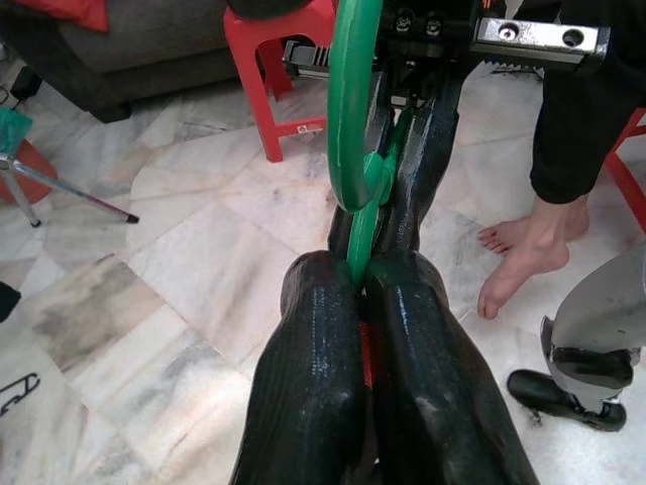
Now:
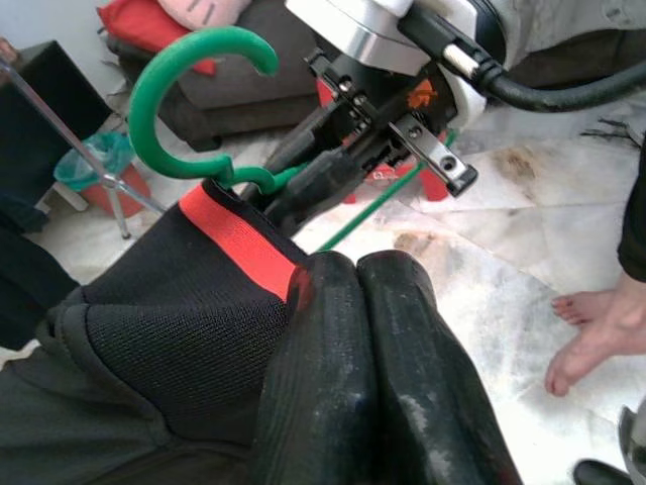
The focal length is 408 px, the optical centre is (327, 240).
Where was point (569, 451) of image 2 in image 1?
[502, 366]
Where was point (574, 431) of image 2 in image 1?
[505, 348]
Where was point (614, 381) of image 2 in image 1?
[535, 298]
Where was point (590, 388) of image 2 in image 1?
[516, 307]
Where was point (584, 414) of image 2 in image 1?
[512, 332]
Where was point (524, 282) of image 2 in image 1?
[452, 219]
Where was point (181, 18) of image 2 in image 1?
out of view
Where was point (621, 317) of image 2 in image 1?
[537, 239]
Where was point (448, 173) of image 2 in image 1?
moved
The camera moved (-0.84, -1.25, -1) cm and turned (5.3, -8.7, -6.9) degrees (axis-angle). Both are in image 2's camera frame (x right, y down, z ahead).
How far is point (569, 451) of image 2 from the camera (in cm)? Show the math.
Match in image 1: (502, 366)
Lens distortion: small
Without the rotation = (502, 366) rotated by (-5.3, 8.7, 6.9) degrees = (568, 448)
Shift in y = 448 - 451 = -3 px, too small to triangulate
Depth by eye ≈ 74.0 cm
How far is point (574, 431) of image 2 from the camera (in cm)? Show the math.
Match in image 1: (505, 348)
Lens distortion: small
Without the rotation = (505, 348) rotated by (-5.3, 8.7, 6.9) degrees = (573, 428)
Shift in y = 428 - 431 = -3 px, too small to triangulate
Depth by eye ≈ 75.5 cm
